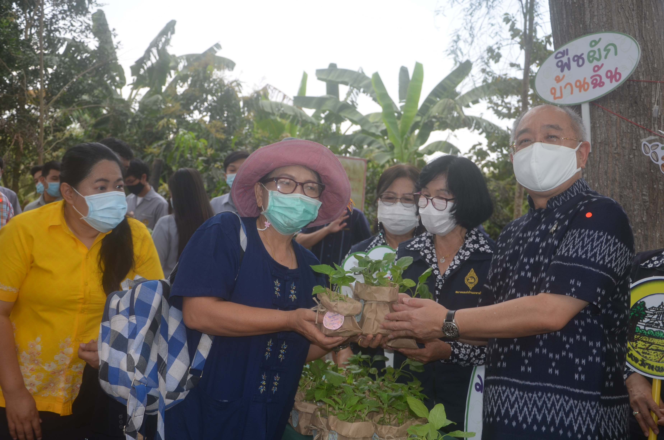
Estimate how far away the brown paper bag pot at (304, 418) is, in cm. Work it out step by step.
Endpoints: (305, 401), (300, 433)
Real size ≈ 15.0 cm
Size in pixels = √((305 - 300)² + (433 - 401)²) = 32 px
Focal length ≈ 460 px
Depth = focal length × real size / size in pixels = 460 × 15.0 / 32 = 215.6 cm
